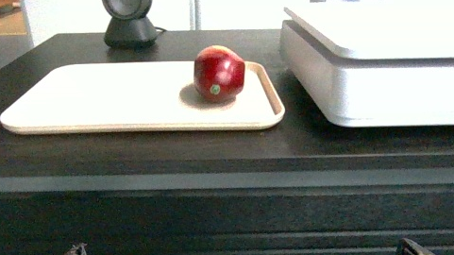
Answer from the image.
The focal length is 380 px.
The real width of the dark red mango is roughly 2.3 in.
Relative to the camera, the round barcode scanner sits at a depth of 27.1 in.
